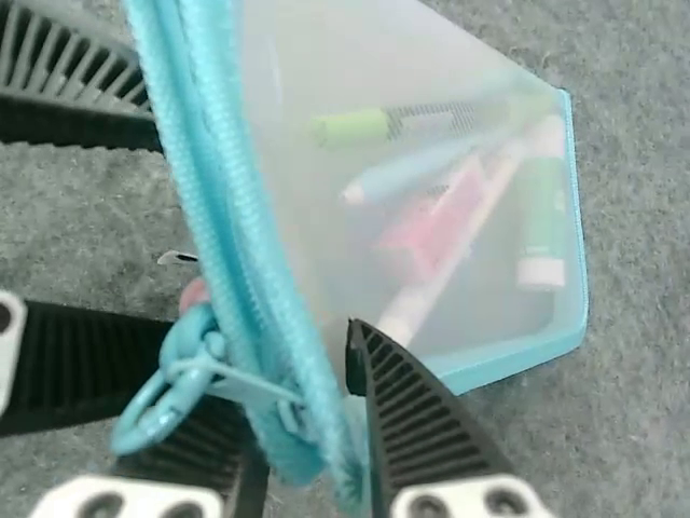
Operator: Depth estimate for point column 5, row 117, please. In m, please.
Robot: 0.097 metres
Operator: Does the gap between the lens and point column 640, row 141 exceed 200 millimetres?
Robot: yep
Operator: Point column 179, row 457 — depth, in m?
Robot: 0.083 metres
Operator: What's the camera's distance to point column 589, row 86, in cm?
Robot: 27.1 centimetres
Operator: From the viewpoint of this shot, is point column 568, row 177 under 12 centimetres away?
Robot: nope
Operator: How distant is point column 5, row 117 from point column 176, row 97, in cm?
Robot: 3.6 centimetres
